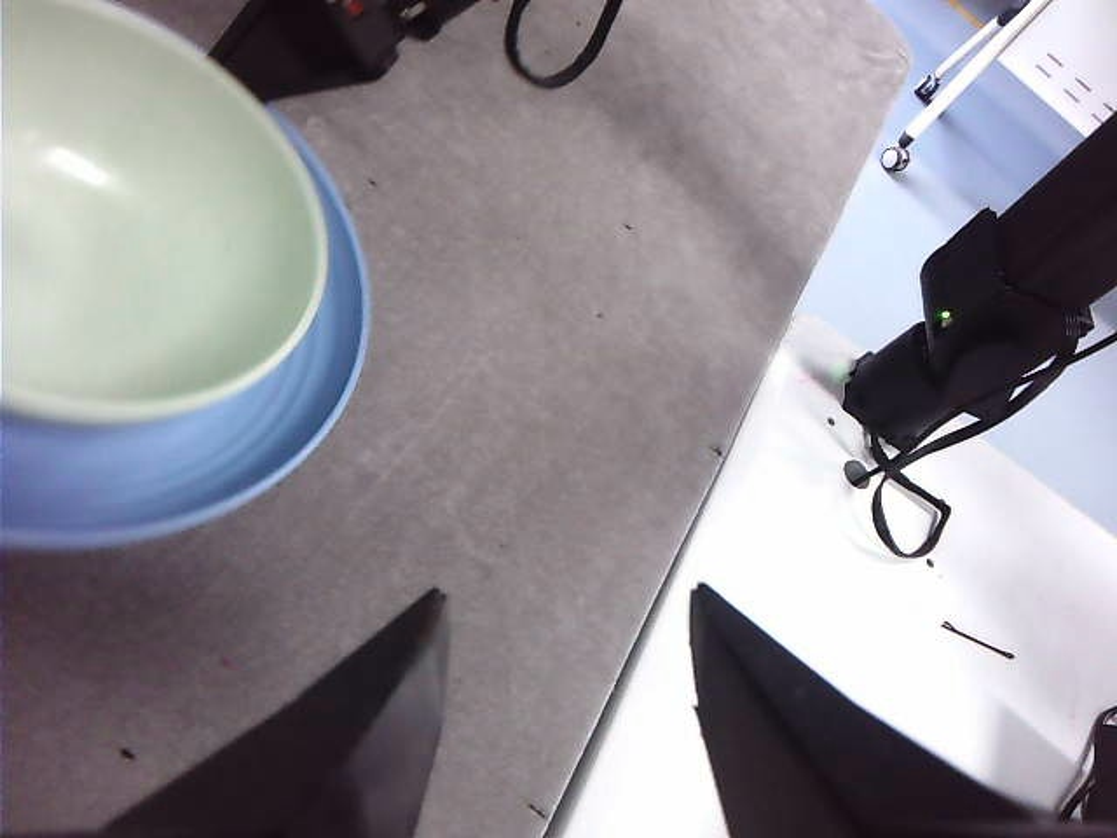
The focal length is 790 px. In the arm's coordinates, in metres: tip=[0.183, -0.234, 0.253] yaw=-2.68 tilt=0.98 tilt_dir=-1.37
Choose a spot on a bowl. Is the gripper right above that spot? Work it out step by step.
Bowl: at (142, 210)
Where the gripper would land: (358, 802)
Error right in the picture ≈ -0.116 m
Error up in the picture ≈ 0.178 m
Picture right, in the arm's axes = (cos(yaw), sin(yaw)) = (cos(-2.68), sin(-2.68)) = (-0.895, -0.445)
Picture up, in the arm's axes = (-sin(yaw), cos(yaw)) = (0.445, -0.895)
Move = error right × picture right + error up × picture up = -0.116 × (-0.895, -0.445) + 0.178 × (0.445, -0.895) = (0.183, -0.108) m
Goal = tip + move = (0.183, -0.234) + (0.183, -0.108) = (0.366, -0.342) m
Distance to move = √(0.183² + (-0.108)²) = 0.212 m
Lined up (within 0.02 m)? 0.212 ≥ 0.02, so no
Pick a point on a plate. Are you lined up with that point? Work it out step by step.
Plate: at (264, 421)
Where the gripper would land: (358, 802)
Error right in the picture ≈ -0.062 m
Error up in the picture ≈ 0.126 m
Picture right, in the arm's axes = (cos(yaw), sin(yaw)) = (cos(-2.68), sin(-2.68)) = (-0.895, -0.445)
Picture up, in the arm's axes = (-sin(yaw), cos(yaw)) = (0.445, -0.895)
Move = error right × picture right + error up × picture up = -0.062 × (-0.895, -0.445) + 0.126 × (0.445, -0.895) = (0.112, -0.085) m
Goal = tip + move = (0.183, -0.234) + (0.112, -0.085) = (0.295, -0.319) m
Distance to move = √(0.112² + (-0.085)²) = 0.141 m
Lined up (within 0.02 m)? 0.141 ≥ 0.02, so no
